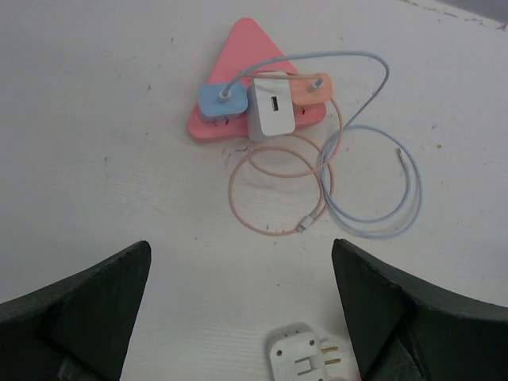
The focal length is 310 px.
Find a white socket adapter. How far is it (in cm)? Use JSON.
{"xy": [271, 114], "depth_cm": 26.6}
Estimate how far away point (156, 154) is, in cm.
32.6
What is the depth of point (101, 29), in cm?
33.1
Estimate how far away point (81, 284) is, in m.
0.092
